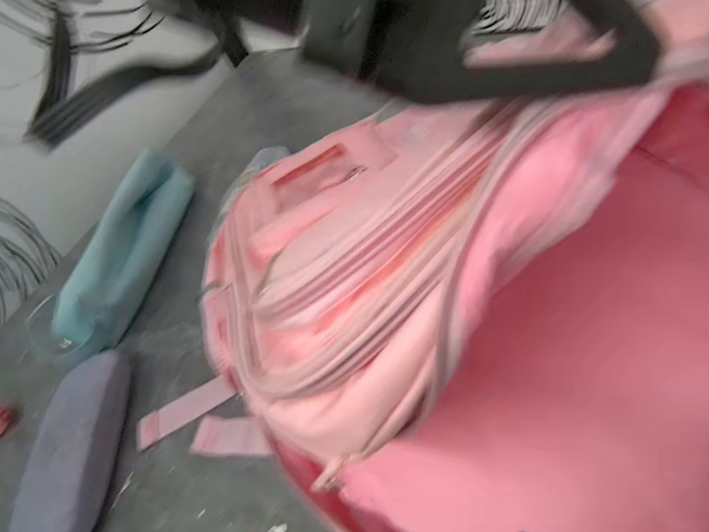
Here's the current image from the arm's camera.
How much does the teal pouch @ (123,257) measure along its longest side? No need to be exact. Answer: It comes to about 9 in.
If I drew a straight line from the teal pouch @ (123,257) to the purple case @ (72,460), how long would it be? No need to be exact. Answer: 7 in
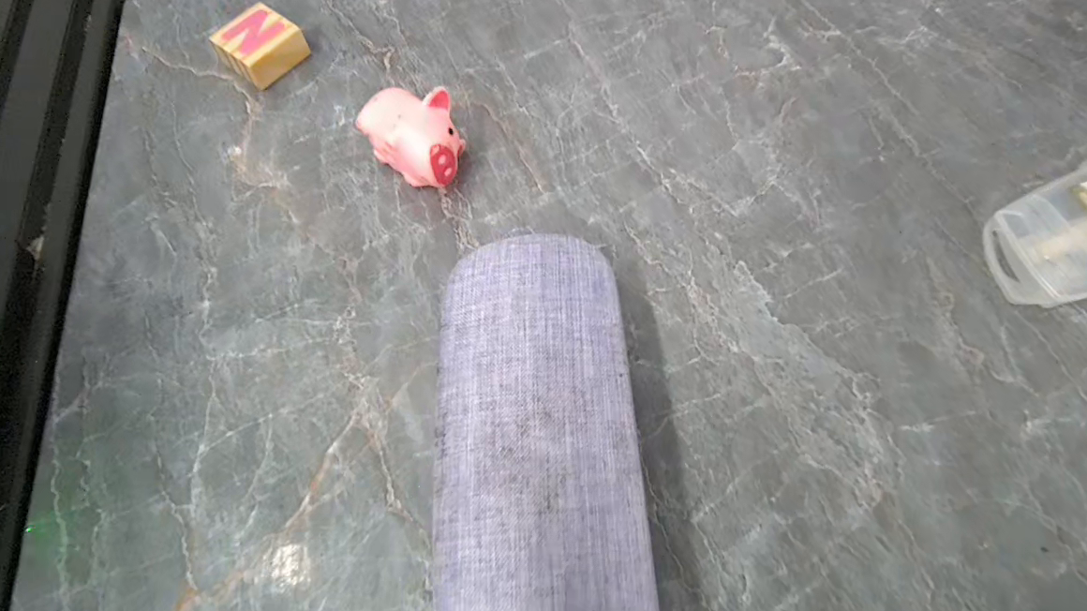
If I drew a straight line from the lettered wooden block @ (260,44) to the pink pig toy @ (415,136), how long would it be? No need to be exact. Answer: 4 in
